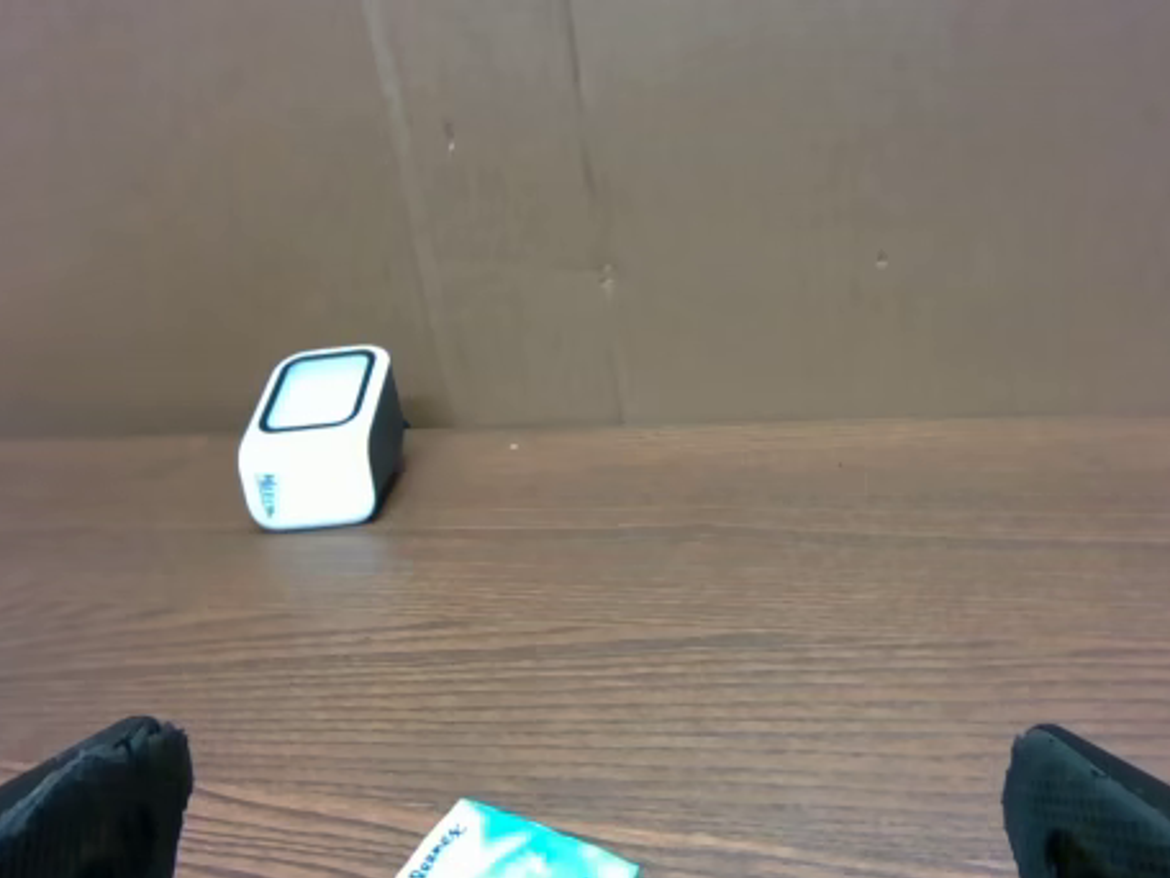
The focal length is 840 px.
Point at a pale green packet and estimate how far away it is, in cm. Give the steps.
Position in the image: (501, 871)
Edges: (409, 861), (627, 861)
Size in pixels = 627 - 409 = 218 px
Real size ~ 7.3 cm
Depth = focal length * real size / size in pixels = 840 * 7.3 / 218 = 28.1 cm
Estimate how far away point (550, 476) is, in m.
0.59
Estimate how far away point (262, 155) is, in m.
0.64
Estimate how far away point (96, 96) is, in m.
0.65
